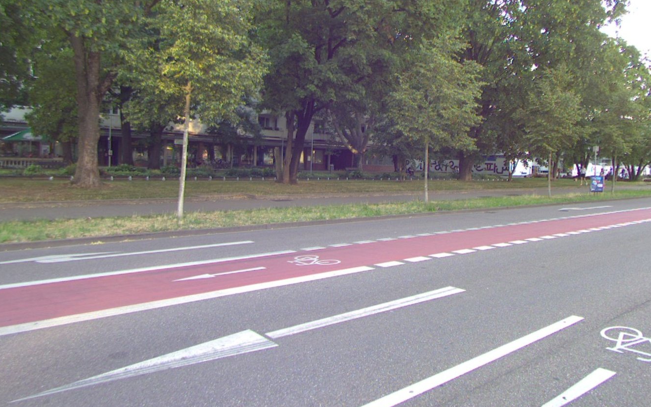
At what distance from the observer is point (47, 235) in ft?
31.1

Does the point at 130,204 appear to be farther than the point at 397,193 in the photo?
No

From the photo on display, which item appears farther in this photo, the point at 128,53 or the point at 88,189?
the point at 88,189

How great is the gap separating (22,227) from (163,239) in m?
3.13

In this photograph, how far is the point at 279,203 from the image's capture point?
17373 mm

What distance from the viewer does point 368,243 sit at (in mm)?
9758

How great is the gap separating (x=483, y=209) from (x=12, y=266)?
15797 millimetres

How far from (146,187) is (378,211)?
29.7ft

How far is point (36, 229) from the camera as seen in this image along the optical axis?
9.97 metres

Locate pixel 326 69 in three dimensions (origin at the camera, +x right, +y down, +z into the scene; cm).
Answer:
(6, -474, 1751)

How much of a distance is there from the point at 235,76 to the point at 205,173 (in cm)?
2071

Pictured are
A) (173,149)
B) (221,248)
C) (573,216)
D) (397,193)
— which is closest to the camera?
(221,248)

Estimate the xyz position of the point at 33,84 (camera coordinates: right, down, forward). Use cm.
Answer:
(-1066, -416, 1732)

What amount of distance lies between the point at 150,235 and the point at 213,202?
645 centimetres

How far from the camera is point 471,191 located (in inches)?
1108

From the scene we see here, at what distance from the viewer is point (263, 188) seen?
20.7 m

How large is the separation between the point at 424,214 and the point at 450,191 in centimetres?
1095

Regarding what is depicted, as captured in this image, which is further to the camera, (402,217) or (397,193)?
(397,193)

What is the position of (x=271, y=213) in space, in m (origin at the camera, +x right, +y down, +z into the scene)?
(-1.65, 0.27, 14.80)

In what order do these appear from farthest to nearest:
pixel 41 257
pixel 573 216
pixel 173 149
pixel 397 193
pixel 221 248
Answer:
pixel 173 149
pixel 397 193
pixel 573 216
pixel 221 248
pixel 41 257

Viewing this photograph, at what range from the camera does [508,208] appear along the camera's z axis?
769 inches

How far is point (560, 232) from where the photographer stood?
11988mm

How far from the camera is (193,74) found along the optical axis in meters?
10.9
